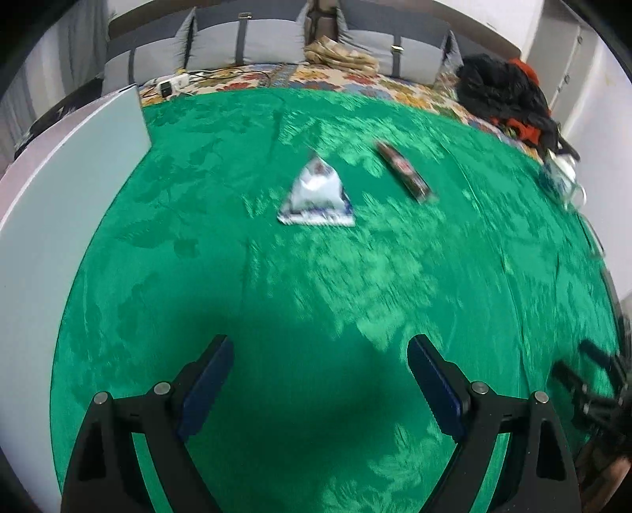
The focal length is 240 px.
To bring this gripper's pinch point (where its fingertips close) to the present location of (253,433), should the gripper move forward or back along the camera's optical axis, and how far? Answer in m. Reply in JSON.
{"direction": "back", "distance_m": 0.021}

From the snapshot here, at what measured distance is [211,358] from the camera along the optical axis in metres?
0.088

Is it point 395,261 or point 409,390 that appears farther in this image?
point 395,261

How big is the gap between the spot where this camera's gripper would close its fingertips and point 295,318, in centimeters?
2.4

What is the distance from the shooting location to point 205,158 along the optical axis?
0.751ft

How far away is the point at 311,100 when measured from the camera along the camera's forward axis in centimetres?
33.5

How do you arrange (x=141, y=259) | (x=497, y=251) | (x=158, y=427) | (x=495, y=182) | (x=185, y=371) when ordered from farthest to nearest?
(x=495, y=182) > (x=497, y=251) > (x=141, y=259) > (x=185, y=371) > (x=158, y=427)

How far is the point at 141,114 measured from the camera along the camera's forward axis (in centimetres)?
19.3

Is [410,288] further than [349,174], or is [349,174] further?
[349,174]

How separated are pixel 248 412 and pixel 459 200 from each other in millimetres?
280

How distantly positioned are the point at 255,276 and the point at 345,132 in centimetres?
23.1

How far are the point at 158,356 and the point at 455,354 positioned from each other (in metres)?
0.198

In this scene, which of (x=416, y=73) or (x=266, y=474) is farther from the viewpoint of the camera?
(x=416, y=73)

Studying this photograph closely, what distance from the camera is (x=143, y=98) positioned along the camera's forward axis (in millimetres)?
565

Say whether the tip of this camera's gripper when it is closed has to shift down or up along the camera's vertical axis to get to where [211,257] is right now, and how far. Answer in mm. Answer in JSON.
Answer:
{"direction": "up", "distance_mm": 45}

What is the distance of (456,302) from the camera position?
0.545 ft

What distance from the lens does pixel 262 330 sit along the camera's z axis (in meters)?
0.143

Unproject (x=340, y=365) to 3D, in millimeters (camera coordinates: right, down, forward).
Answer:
(13, 55, 136)

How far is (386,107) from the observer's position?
1.183 ft

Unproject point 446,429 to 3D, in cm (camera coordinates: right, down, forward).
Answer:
(4.5, 5.6, 6.4)

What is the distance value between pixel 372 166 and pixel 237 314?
7.95 inches

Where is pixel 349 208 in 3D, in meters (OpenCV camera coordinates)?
(0.024, -0.050, 0.187)

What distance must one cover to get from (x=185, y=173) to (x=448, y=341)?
0.283m

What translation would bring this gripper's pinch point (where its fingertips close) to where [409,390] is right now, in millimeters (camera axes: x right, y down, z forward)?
(56, 39, 0)

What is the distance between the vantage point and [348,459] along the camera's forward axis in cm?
10.6

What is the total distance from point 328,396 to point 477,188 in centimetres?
29.9

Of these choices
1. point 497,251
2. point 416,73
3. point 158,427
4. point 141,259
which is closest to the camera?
point 158,427
